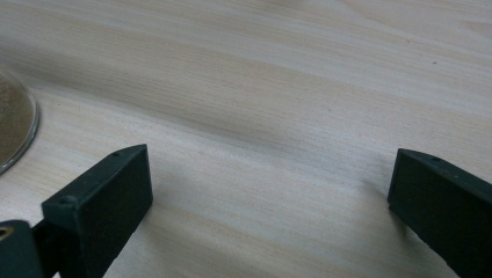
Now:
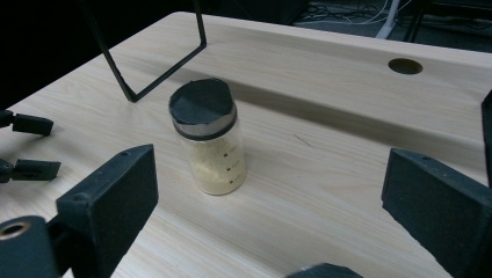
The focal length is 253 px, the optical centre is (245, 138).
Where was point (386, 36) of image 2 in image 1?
out of view
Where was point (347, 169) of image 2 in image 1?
out of view
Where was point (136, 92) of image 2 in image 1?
out of view
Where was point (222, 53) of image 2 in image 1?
out of view
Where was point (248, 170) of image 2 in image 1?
out of view
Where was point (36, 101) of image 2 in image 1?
out of view
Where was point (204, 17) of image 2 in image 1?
out of view
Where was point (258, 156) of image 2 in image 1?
out of view
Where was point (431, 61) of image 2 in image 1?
out of view
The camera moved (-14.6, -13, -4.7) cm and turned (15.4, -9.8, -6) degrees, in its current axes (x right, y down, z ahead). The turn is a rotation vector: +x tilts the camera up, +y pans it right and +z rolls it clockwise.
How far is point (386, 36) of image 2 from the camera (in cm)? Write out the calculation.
In image 1: out of view, so can't triangulate
Depth ≈ 172.0 cm
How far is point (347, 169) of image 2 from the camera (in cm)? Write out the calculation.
In image 1: out of view, so can't triangulate
Depth ≈ 27.5 cm
